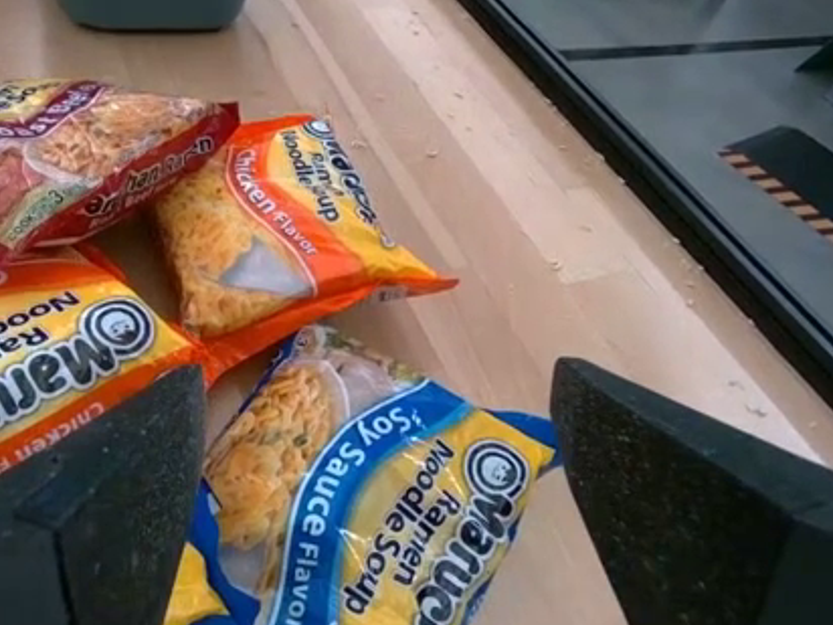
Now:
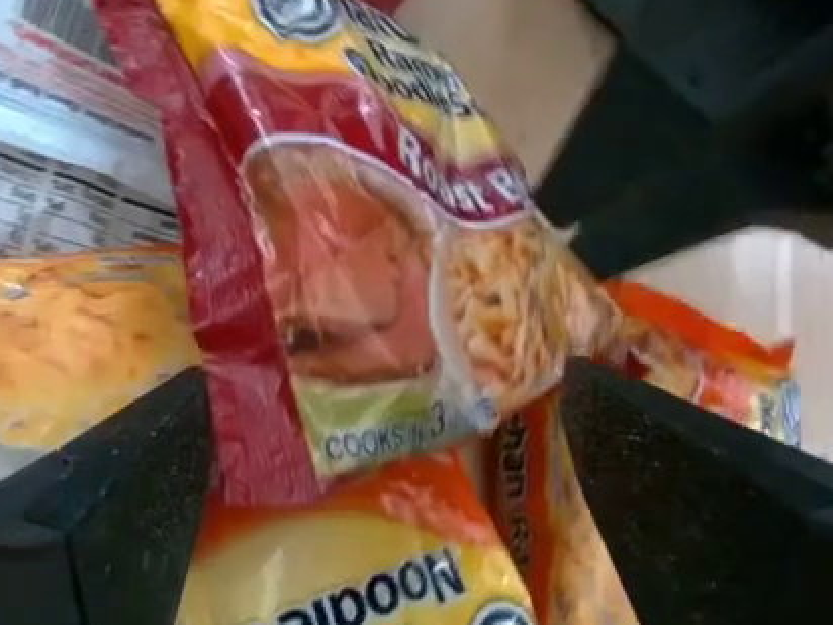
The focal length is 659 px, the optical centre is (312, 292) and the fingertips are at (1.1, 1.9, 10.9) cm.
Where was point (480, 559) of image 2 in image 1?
[93, 288]
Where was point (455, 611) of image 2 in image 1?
[70, 312]
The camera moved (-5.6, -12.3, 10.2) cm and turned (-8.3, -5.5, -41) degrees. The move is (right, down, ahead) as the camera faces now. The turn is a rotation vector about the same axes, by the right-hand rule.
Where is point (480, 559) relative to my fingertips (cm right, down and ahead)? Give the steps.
Same point in image 1: (93, 288)
Lens distortion: small
Corrected for the turn = (93, 288) rotated by (8.3, 5.5, 41) degrees = (240, 79)
Disparity in y = 79 − 559 = -480 px
Pixels from centre = 79 − 292 = -213 px
Depth = (focal length × move down − pixels from centre × move ahead) / disparity = (659 × (-12.3) − (-213) × 10.2) / (-480) = (-8105.7 − (-2172.6)) / (-480) = -5933.1 / (-480) = 12.4 cm
Right of the camera = (x − centre x) × depth / focal length = (480 − 312) × 12.4 / 659 = 3.2 cm
Down from the camera = (y − centre y) × depth / focal length = (559 − 292) × 12.4 / 659 = 5.0 cm
Offset = (right, down, depth) − fingertips = (3.2, 5.0, 12.4) − (1.1, 1.9, 10.9) = (2.1, 3.1, 1.5) cm
Between the fingers? no
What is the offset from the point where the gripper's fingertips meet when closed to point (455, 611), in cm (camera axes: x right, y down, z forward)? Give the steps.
Same point in image 1: (70, 312)
Lens distortion: small
Corrected for the turn = (70, 312) rotated by (8.3, 5.5, 41) degrees = (208, 83)
Disparity in y = 83 − 611 = -528 px
Pixels from centre = 83 − 292 = -209 px
Depth = (focal length × move down − pixels from centre × move ahead) / disparity = (659 × (-12.3) − (-209) × 10.2) / (-528) = (-8105.7 − (-2131.8)) / (-528) = -5973.9 / (-528) = 11.3 cm
Right of the camera = (x − centre x) × depth / focal length = (455 − 312) × 11.3 / 659 = 2.5 cm
Down from the camera = (y − centre y) × depth / focal length = (611 − 292) × 11.3 / 659 = 5.5 cm
Offset = (right, down, depth) − fingertips = (2.5, 5.5, 11.3) − (1.1, 1.9, 10.9) = (1.4, 3.6, 0.4) cm
Between the fingers? no
